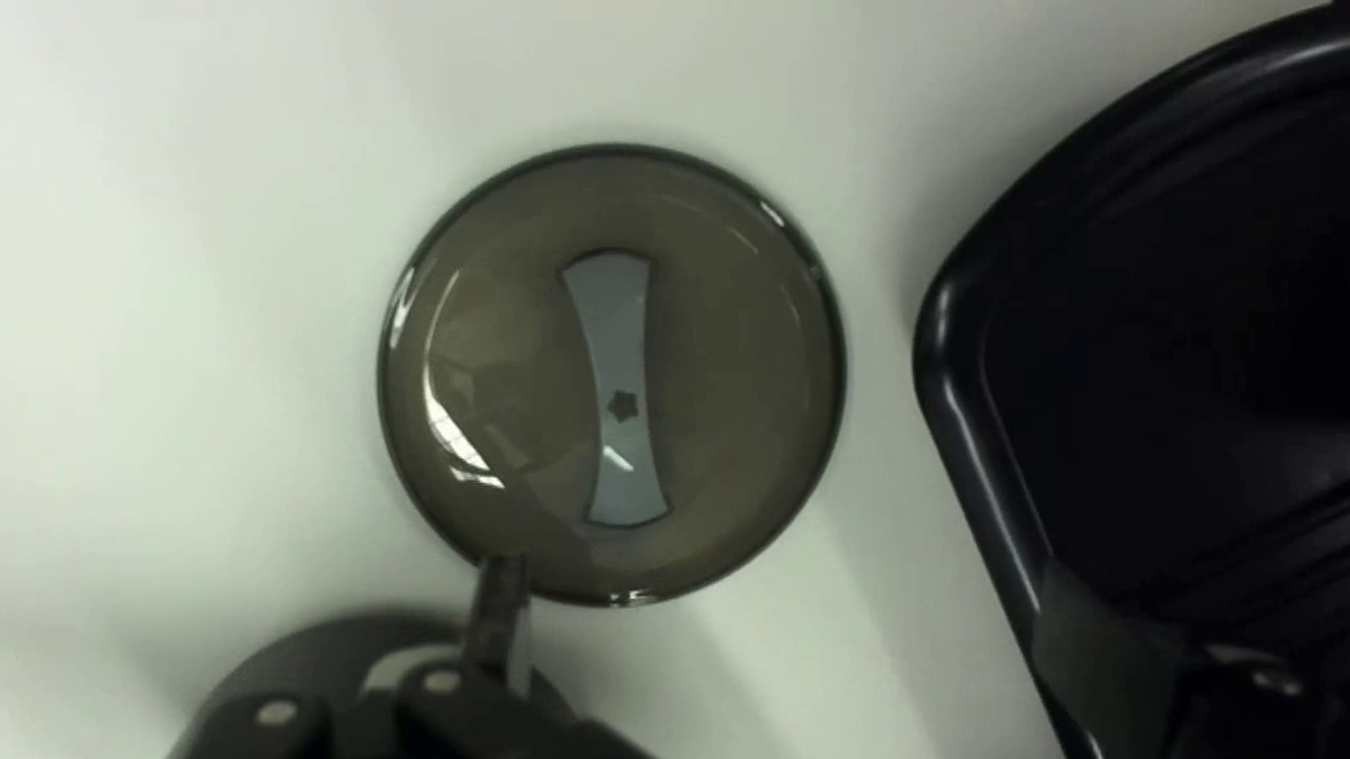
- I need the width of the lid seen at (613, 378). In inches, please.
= 4.3
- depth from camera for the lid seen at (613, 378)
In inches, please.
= 8.6
